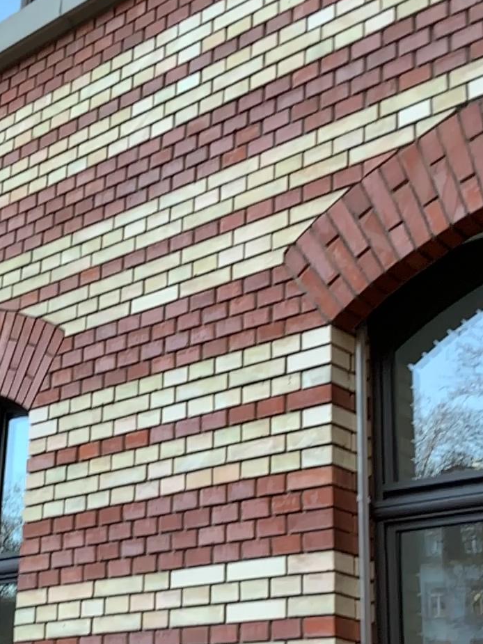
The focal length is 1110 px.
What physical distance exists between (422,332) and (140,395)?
1.09 metres

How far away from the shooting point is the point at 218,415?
399cm

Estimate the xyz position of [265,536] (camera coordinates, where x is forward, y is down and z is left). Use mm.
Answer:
(3709, 723, -84)

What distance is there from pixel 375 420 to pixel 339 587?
31.9 inches

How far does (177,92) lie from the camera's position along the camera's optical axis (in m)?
4.72

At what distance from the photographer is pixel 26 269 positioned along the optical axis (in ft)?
16.2

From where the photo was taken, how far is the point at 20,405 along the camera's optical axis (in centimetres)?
468

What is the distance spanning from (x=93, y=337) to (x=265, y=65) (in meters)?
1.26

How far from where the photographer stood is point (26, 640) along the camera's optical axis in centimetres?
424

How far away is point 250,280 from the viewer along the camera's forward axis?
13.5 feet

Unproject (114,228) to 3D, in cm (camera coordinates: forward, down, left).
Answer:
(468, -39, 53)

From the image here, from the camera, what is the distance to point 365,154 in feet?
12.9

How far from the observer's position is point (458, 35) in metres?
3.86

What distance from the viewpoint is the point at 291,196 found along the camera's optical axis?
410 centimetres

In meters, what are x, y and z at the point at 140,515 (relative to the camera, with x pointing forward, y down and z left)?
(4.06, 0.72, 0.37)
